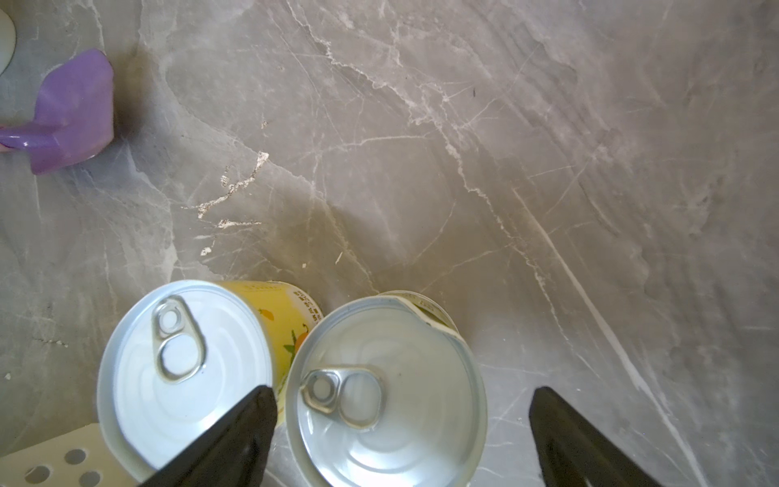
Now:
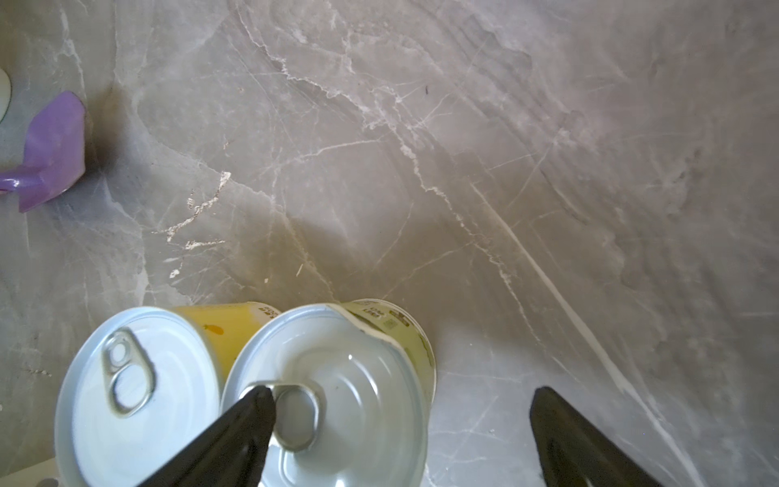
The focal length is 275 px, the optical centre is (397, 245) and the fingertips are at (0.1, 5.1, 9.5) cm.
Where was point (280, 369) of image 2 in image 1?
[345, 353]
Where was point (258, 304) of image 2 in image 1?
[292, 287]
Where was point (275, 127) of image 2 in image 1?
[317, 112]
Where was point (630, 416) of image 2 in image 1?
[643, 411]
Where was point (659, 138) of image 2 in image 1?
[688, 163]
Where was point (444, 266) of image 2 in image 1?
[482, 265]
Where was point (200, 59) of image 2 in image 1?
[237, 30]
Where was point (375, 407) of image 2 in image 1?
[437, 394]
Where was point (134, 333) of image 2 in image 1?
[186, 303]
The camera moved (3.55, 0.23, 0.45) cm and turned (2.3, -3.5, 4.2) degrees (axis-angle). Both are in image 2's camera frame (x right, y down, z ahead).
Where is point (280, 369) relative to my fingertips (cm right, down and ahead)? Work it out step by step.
Same point in image 1: (345, 353)
Lens distortion: small
Without the rotation = (345, 353) rotated by (-2.3, 3.5, -4.2) degrees = (370, 368)
Shift in x = 370 - 280 = 90 px
Pixels from centre = 370 - 397 = -27 px
Depth = (focal length * move right - pixels from centre * move ahead) / shift = (275 * 3.55 - (-27) * 0.45) / 90 = (976.25 - (-12.15)) / 90 = 988.4 / 90 = 11.0 cm
Right of the camera ~ -4.7 cm
Down from the camera ~ 4.6 cm
From the fingertips = (right, down, depth) - fingertips = (-4.7, 4.6, 11.0) - (0.1, 5.1, 9.5) = (-4.8, -0.5, 1.5) cm
If I closed now, would that point be between the fingertips? maybe
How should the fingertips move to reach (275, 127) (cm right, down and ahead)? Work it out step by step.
Same point in image 1: (317, 112)
Lens distortion: small
Without the rotation = (317, 112) rotated by (-2.3, 3.5, -4.2) degrees = (327, 133)
Shift in x = 327 - 275 = 52 px
Pixels from centre = 327 - 397 = -70 px
Depth = (focal length * move right - pixels from centre * move ahead) / shift = (275 * 3.55 - (-70) * 0.45) / 52 = (976.25 - (-31.5)) / 52 = 1007.75 / 52 = 19.4 cm
Right of the camera ~ -8.7 cm
Down from the camera ~ -7.8 cm
From the fingertips = (right, down, depth) - fingertips = (-8.7, -7.8, 19.4) - (0.1, 5.1, 9.5) = (-8.8, -12.9, 9.9) cm
If I closed now, would that point be between the fingertips? no
